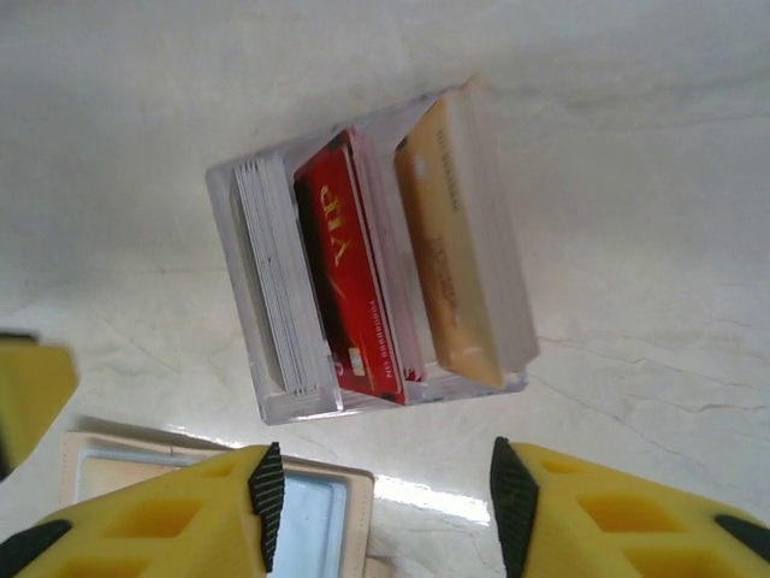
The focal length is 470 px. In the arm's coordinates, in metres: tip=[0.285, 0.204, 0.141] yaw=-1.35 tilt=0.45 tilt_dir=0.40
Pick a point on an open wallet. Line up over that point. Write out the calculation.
Open wallet: pixel (319, 512)
Where the gripper would land: (403, 392)
Offset right in the image ≈ -0.044 m
Offset up in the image ≈ -0.074 m
Image right, in the arm's axes = (cos(yaw), sin(yaw)) = (cos(-1.35), sin(-1.35)) = (0.219, -0.976)
Image up, in the arm's axes = (-sin(yaw), cos(yaw)) = (0.976, 0.219)
Move = offset right * image right + offset up * image up = -0.044 * (0.219, -0.976) + (-0.074) * (0.976, 0.219) = (-0.082, 0.027) m
New position = tip + move = (0.285, 0.204) + (-0.082, 0.027) = (0.203, 0.231) m
Length of the move = sqrt((-0.082)^2 + 0.027^2) = 0.086 m
Lined up before moving (within 0.02 m)? 0.086 >= 0.02, so no
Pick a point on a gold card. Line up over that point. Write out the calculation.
Gold card: pixel (451, 258)
Where the gripper would land: (403, 392)
Offset right in the image ≈ 0.016 m
Offset up in the image ≈ 0.045 m
Image right, in the arm's axes = (cos(yaw), sin(yaw)) = (cos(-1.35), sin(-1.35)) = (0.219, -0.976)
Image up, in the arm's axes = (-sin(yaw), cos(yaw)) = (0.976, 0.219)
Move = offset right * image right + offset up * image up = 0.016 * (0.219, -0.976) + 0.045 * (0.976, 0.219) = (0.047, -0.006) m
New position = tip + move = (0.285, 0.204) + (0.047, -0.006) = (0.332, 0.198) m
Length of the move = sqrt(0.047^2 + (-0.006)^2) = 0.047 m
Lined up before moving (within 0.02 m)? 0.047 >= 0.02, so no
